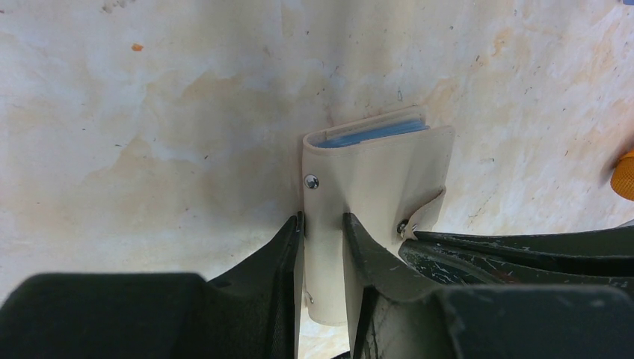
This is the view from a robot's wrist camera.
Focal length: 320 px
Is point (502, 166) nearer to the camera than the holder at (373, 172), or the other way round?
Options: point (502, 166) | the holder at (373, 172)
the holder at (373, 172)
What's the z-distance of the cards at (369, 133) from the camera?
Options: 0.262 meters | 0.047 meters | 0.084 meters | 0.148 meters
0.148 meters
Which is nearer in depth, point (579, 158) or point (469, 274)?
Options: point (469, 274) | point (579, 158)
point (469, 274)
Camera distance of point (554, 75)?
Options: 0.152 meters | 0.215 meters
0.215 meters
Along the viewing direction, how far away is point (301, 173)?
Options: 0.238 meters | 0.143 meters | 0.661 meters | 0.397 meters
0.143 meters
